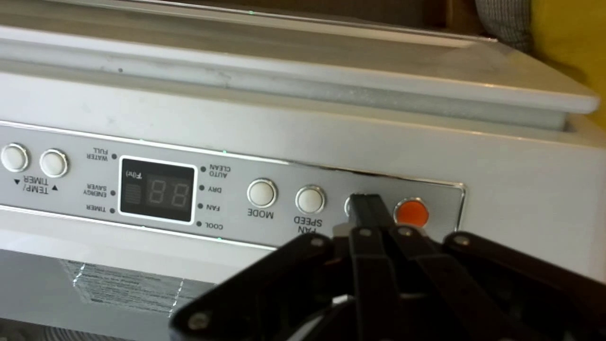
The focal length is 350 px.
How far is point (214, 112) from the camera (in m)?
0.179
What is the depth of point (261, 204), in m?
0.183
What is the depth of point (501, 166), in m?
0.173
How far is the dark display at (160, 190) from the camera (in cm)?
19.0
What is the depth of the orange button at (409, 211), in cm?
17.0
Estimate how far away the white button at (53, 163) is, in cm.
18.8
